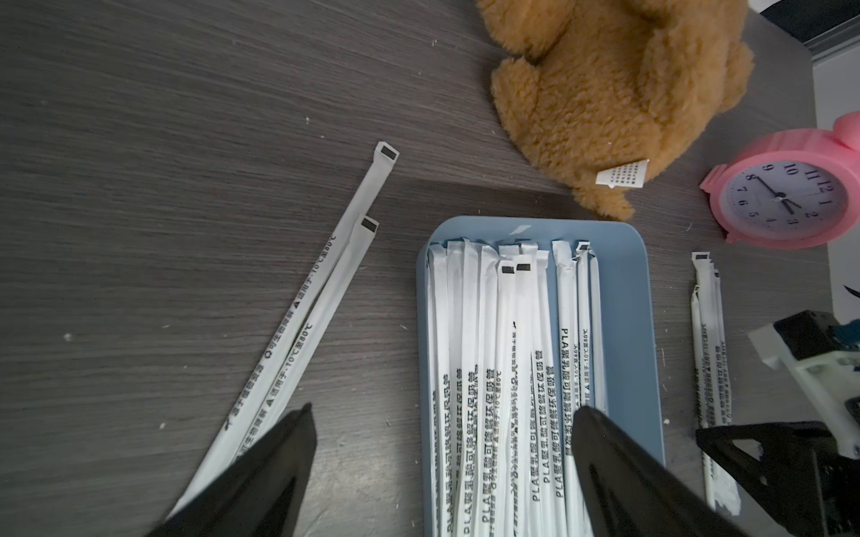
For the blue-grey storage box at pixel (616,241), what's the left/right correction for the gripper? Report lengths in centimeters. Round it. Return JSON. Positive means left.
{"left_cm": -15}

If we only count the gripper's forward direction, how far is the blue-grey storage box at pixel (616,241) from the fingertips? Report lengths in centimeters. Round it. Return JSON.
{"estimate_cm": 16}

